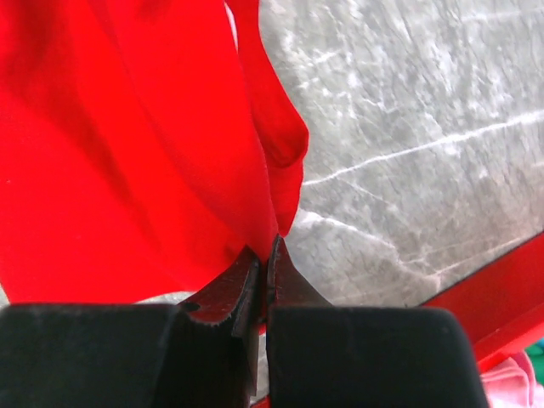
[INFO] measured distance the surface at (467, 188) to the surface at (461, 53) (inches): 4.0
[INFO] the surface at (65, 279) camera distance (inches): 8.2
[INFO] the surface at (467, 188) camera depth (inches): 10.3
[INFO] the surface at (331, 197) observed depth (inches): 9.3
